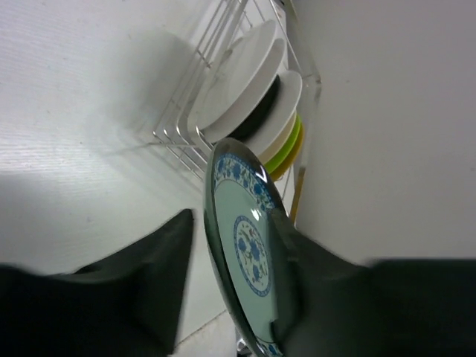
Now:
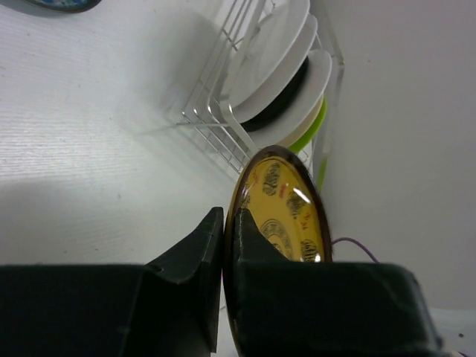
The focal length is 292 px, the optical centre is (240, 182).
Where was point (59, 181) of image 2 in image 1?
[25, 208]
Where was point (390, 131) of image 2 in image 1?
[366, 145]
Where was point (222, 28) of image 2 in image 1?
[197, 49]
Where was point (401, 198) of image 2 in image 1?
[379, 211]
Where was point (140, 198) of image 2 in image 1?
[112, 220]
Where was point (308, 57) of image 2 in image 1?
[279, 78]
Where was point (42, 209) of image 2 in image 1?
[5, 237]
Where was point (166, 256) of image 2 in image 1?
on the gripper
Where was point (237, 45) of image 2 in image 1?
[211, 65]
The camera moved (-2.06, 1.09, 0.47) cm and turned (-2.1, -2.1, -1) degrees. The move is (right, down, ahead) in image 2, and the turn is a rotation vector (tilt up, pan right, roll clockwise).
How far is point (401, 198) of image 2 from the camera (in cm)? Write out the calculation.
In image 1: (379, 211)
Lens distortion: small
With the camera's turn undone = (379, 211) rotated by (2.1, 2.1, 1) degrees = (391, 203)
Shift in x = 391 − 401 = -10 px
Pixels from centre = 391 − 240 = 151 px
Depth = (focal length × move right − pixels from centre × move ahead) / shift = (292 × (-2.06) − 151 × 0.47) / (-10) = (-601.52 − 70.97) / (-10) = -672.49 / (-10) = 67.2 cm
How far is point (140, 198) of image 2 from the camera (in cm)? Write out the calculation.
In image 1: (112, 220)
Lens distortion: small
With the camera's turn undone = (112, 220) rotated by (2.1, 2.1, 1) degrees = (124, 207)
Shift in x = 124 − 140 = -16 px
Pixels from centre = 124 − 240 = -116 px
Depth = (focal length × move right − pixels from centre × move ahead) / shift = (292 × (-2.06) − (-116) × 0.47) / (-16) = (-601.52 − (-54.52)) / (-16) = -547 / (-16) = 34.2 cm
